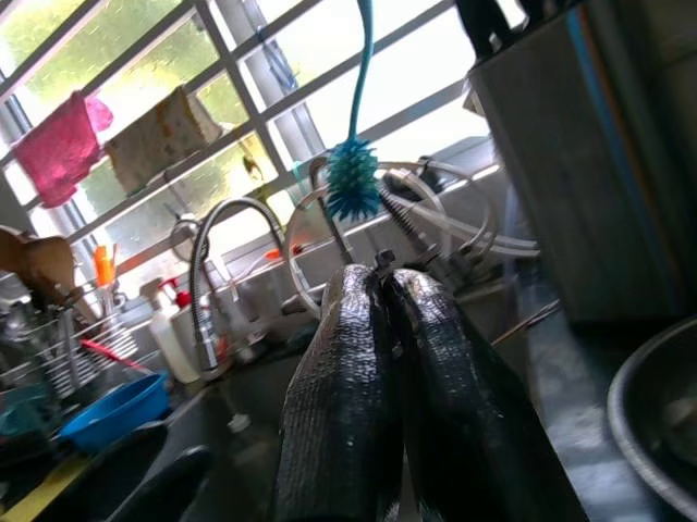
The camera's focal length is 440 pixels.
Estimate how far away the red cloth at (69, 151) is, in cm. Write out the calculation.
Physical size: about 12.8 cm
Opposite edges: (41, 123), (88, 170)
Size in pixels = sqrt((88 - 41)^2 + (170 - 123)^2) = 66 px
Depth = focal length * physical size / size in pixels = 440 * 12.8 / 66 = 85.3 cm
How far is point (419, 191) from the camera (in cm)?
62.9
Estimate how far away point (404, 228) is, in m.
0.466
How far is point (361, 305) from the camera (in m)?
0.076
